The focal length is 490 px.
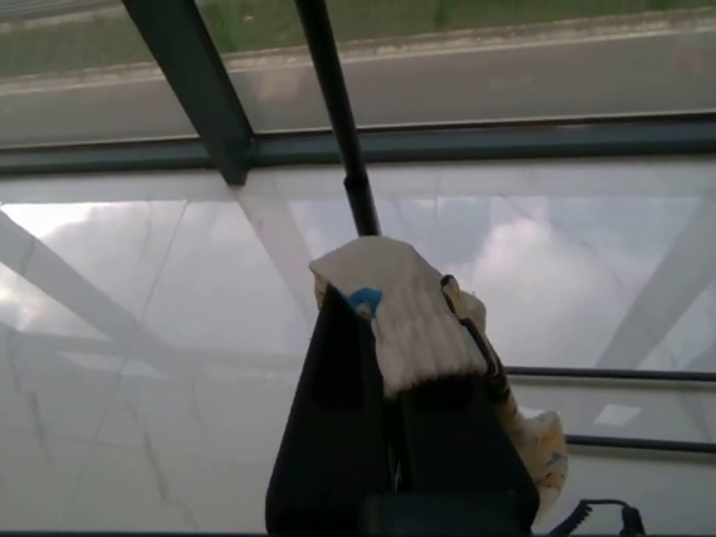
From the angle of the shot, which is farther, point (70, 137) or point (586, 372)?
point (70, 137)

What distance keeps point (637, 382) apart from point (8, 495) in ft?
5.031

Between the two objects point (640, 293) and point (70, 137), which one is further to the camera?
point (70, 137)

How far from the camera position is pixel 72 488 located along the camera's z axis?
1149 mm

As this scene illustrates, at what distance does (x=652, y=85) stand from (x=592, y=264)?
49.8 centimetres

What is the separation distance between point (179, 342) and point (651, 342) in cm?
119.5

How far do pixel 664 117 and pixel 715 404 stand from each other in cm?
77.6

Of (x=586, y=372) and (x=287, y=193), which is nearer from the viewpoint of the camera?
(x=586, y=372)

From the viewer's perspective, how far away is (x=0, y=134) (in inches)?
70.56

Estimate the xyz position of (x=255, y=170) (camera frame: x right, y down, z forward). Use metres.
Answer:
(-0.347, -0.330, 1.619)

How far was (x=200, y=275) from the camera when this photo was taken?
57.18 inches

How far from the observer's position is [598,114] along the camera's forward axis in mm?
1398

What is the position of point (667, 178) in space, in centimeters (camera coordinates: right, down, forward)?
(83.2, -24.4, 135.3)

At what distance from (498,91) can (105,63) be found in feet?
3.862

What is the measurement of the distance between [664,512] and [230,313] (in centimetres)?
109.6

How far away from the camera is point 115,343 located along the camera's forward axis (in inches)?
54.21

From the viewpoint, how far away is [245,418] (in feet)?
3.950

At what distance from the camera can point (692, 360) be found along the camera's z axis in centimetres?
111.8

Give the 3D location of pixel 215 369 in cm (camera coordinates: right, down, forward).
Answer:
(-38.6, 27.1, 128.7)

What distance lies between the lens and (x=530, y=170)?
1.435 m

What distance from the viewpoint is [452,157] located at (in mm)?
1488
